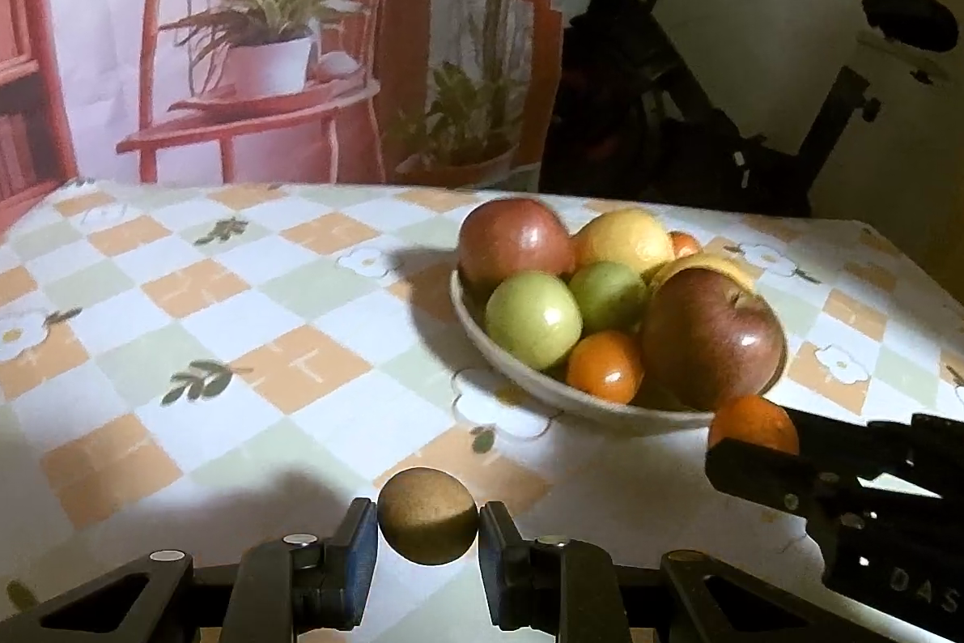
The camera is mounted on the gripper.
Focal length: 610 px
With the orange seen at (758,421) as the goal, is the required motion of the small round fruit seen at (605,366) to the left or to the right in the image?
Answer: Right.
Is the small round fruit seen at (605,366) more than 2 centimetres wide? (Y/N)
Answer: Y.
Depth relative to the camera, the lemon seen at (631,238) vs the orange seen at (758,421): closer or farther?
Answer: Farther.
